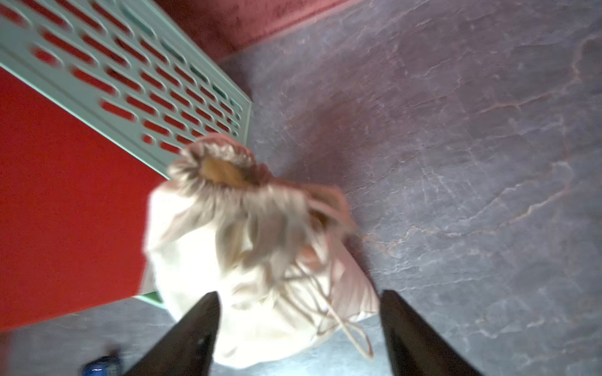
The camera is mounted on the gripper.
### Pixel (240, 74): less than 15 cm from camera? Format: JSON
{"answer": false}

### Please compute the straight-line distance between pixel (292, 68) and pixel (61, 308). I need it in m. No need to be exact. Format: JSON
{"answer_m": 0.34}

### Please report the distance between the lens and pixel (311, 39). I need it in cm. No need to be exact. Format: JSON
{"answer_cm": 31}

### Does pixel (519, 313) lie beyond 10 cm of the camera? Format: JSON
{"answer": true}

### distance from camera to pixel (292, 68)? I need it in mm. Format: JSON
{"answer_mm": 311}

